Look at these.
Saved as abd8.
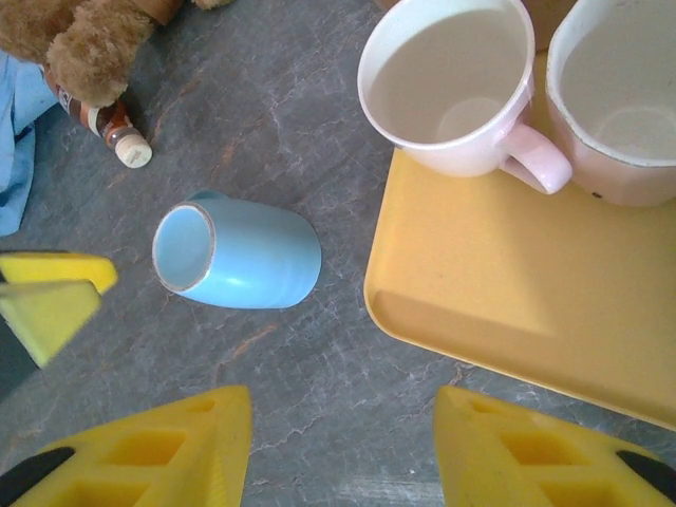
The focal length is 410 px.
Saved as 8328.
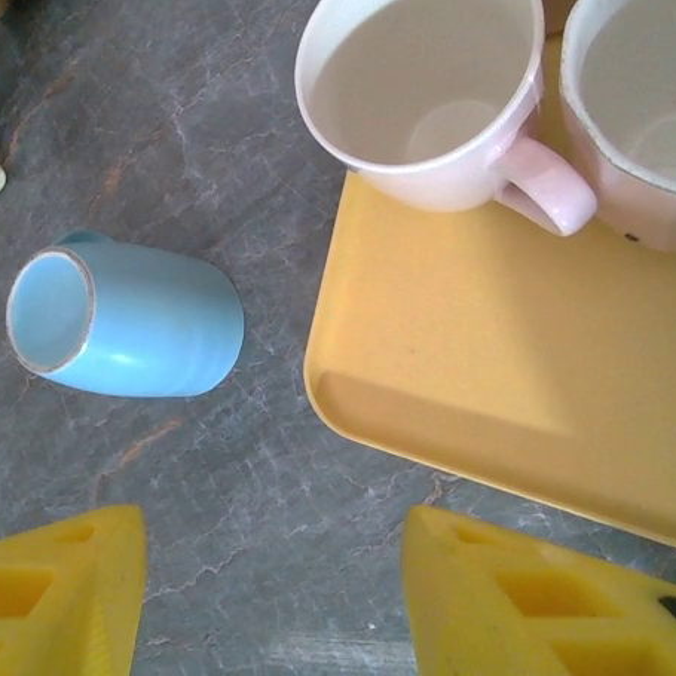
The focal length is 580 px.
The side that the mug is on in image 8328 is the left.
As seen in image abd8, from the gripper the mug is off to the left.
